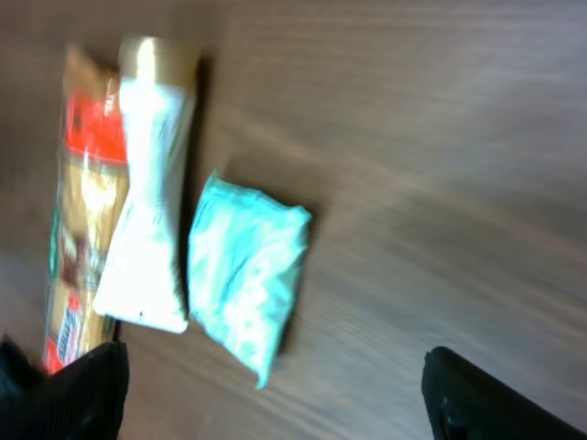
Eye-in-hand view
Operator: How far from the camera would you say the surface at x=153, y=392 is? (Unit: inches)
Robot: 14 inches.
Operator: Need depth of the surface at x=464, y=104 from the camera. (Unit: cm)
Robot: 19 centimeters.
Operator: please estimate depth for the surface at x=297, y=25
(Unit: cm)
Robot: 23 centimeters.
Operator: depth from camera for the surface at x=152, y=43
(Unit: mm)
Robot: 227 millimeters.
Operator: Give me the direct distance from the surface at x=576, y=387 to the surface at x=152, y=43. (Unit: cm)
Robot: 28 centimeters.
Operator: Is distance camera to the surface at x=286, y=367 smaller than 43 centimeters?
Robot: Yep.
